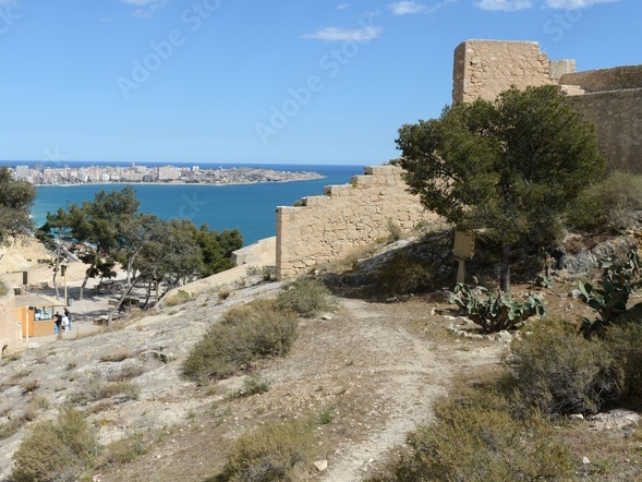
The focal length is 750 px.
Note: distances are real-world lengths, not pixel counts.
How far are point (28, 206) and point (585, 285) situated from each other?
115 ft

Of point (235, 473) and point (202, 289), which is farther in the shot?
point (202, 289)

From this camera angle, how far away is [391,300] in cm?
1494

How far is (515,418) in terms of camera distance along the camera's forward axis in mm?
7917

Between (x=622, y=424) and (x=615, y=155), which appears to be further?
(x=615, y=155)

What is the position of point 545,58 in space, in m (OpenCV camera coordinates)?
(5.17, -4.24, 18.08)

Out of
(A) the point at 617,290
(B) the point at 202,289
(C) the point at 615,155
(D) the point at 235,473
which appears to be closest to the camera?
(D) the point at 235,473

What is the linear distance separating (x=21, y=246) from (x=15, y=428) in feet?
202

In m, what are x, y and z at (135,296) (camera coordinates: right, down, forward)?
(-10.28, 3.06, 40.57)

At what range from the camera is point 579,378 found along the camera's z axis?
8217 mm

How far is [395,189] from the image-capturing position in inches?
730

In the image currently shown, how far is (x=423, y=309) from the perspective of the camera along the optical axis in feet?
45.9

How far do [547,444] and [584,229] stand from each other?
955 centimetres

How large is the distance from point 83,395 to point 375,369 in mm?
5071

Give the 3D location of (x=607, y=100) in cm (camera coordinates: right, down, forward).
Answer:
(591, -290, 1628)

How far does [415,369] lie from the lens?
10398 millimetres

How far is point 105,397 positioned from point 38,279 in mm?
34793

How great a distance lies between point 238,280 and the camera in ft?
73.1

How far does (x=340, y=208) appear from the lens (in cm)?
1812

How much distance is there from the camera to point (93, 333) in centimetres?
1831

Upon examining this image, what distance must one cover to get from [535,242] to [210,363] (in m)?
6.84

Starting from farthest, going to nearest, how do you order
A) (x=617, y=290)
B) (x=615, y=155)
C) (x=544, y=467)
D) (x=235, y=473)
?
(x=615, y=155), (x=617, y=290), (x=235, y=473), (x=544, y=467)
